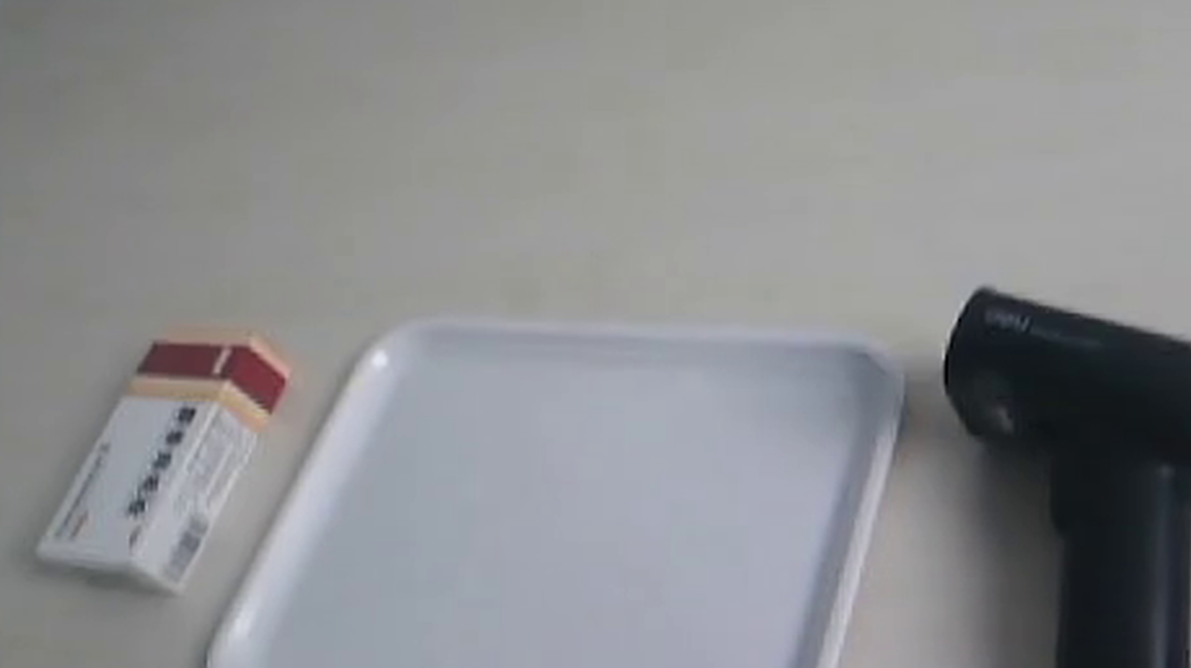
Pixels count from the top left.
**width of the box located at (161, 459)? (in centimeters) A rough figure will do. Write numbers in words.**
Six centimetres

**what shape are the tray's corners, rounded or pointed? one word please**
rounded

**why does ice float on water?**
ice floats because it's less dense than liquid water.

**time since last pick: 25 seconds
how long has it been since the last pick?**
it's been 25 seconds since the last pick.

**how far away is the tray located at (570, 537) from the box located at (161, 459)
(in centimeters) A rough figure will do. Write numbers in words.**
Nineteen centimetres

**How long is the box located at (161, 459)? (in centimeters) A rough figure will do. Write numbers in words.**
Eleven centimetres

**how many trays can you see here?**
just one

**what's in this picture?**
a white tray sits on a pale surface with a small white, red and orange box on its left and a black device with a handle on its right.

